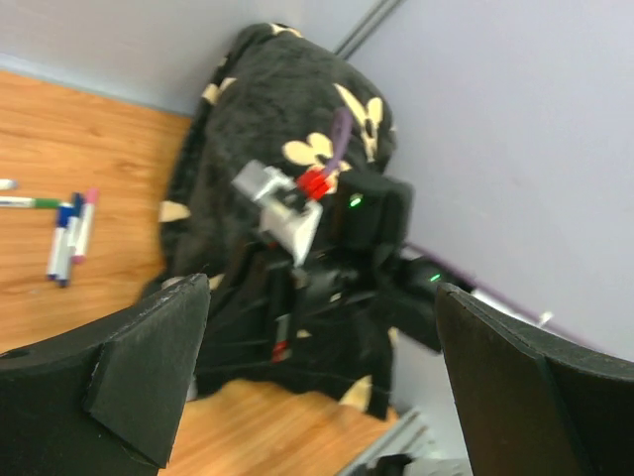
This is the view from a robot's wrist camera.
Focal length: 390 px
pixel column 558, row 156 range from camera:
24.9 inches
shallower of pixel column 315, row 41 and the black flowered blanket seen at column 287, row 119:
The black flowered blanket seen at column 287, row 119
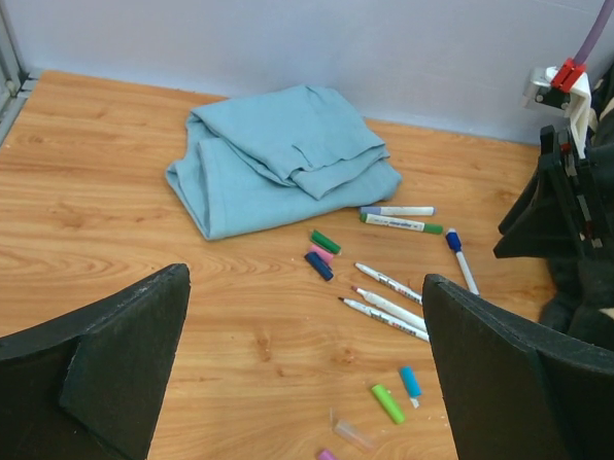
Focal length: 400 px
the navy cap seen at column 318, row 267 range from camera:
19.1 inches
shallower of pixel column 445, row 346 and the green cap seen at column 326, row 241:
Pixel column 445, row 346
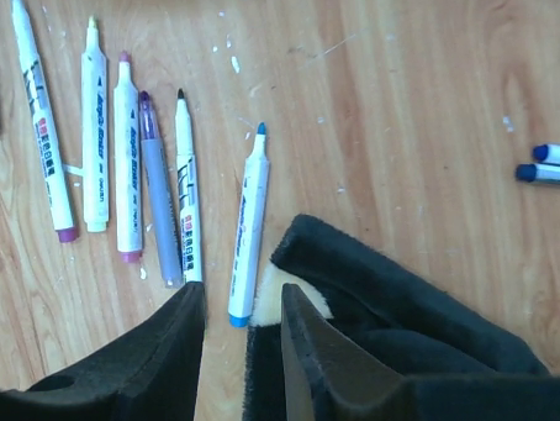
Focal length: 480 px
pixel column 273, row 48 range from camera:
10.2 inches
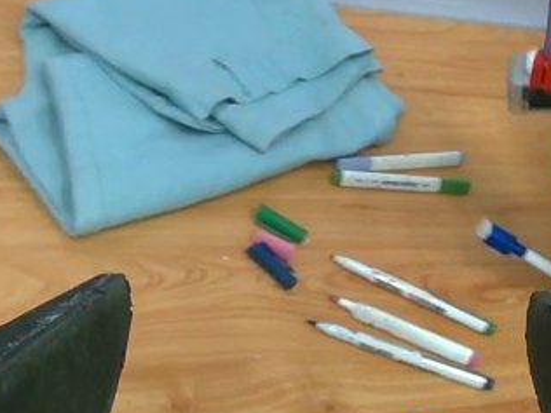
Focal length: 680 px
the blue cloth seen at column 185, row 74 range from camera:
21.1 inches
